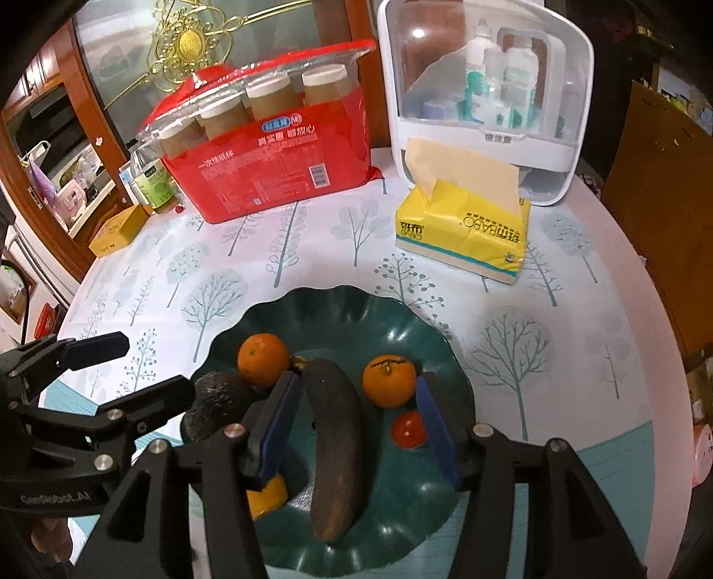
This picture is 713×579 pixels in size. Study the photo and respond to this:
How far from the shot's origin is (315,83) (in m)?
0.232

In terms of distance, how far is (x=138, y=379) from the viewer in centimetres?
24.9

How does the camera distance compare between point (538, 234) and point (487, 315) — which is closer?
point (487, 315)

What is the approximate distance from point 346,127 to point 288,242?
0.166 meters

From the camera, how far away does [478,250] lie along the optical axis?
0.770 ft

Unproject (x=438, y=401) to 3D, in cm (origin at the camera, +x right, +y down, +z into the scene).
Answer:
(3.0, 3.6, 9.4)

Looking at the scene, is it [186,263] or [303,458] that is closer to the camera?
[303,458]

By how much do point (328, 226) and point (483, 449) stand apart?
1.025 ft

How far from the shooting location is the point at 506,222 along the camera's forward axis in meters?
0.221

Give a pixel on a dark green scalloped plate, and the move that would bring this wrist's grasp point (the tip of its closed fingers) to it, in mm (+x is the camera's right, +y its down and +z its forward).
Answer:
(338,303), offset (-19, -39, 111)

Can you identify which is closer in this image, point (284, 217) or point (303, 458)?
point (303, 458)

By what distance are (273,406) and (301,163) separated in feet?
1.055

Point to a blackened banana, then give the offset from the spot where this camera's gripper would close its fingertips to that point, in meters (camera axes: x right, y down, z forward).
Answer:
(335, 445), offset (-0.016, 0.054, 0.030)

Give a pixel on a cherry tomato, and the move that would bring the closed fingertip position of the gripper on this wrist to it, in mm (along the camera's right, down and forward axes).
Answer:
[408, 428], offset (33, 46, 40)

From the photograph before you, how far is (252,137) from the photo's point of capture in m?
0.269

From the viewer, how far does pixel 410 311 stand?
8.62 inches

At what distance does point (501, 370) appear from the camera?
204 mm

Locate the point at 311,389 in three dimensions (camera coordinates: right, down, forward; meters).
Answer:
(-0.034, 0.061, 0.190)

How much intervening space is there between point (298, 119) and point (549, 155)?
0.301 meters

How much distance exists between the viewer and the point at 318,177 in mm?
345
